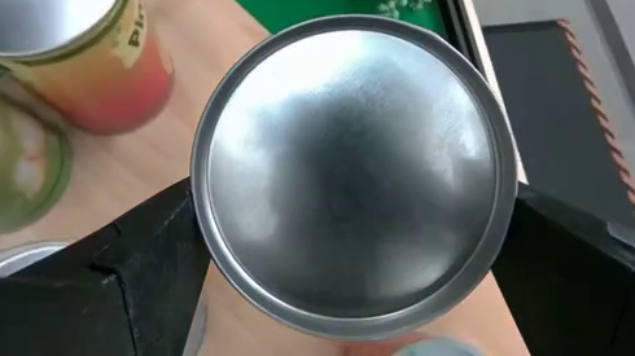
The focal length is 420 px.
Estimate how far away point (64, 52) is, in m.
0.152
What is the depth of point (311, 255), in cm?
8.9
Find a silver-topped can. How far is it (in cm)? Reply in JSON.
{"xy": [350, 170], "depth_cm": 9.0}
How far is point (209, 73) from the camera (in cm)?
25.5
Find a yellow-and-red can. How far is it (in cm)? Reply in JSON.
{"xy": [34, 7], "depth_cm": 15.0}
